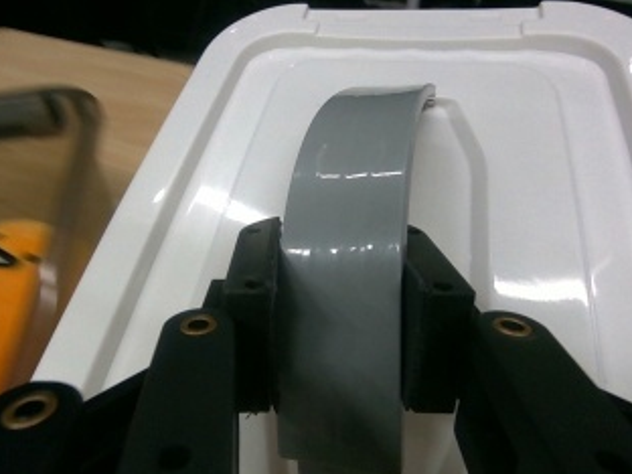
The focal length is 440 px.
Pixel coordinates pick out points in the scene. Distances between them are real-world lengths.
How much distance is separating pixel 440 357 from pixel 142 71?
48.9 cm

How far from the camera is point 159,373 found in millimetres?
59

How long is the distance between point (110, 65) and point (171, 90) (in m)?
0.095

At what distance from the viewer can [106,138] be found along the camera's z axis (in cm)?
39.5

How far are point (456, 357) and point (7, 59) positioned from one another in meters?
0.606

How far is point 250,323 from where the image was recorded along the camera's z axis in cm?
7.4

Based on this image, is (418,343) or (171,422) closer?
(171,422)

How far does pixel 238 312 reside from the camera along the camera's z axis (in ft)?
0.241

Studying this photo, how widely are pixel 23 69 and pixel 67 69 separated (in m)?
0.054

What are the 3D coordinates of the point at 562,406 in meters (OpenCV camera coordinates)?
(0.031, 0.021, 0.057)

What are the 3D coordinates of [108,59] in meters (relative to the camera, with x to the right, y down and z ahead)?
(-0.238, -0.203, 0.486)

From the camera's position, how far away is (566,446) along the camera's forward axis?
51mm

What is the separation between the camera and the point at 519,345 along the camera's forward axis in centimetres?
6.9

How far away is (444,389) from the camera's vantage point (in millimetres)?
80

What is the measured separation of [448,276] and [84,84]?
1.617 ft

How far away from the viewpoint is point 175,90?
44.7 cm

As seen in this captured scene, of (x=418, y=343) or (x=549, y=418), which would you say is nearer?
(x=549, y=418)

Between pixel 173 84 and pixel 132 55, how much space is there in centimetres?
8.4

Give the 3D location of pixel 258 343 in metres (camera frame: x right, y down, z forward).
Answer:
(-0.010, 0.018, 0.075)

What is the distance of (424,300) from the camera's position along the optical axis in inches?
2.94
